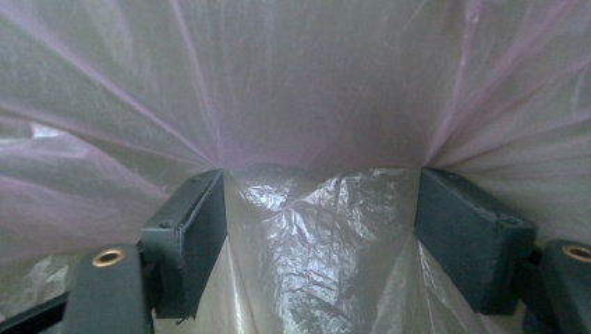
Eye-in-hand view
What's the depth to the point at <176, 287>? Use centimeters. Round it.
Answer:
7 cm
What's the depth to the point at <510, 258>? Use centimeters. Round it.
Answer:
7 cm
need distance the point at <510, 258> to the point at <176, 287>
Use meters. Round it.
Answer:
0.08 m
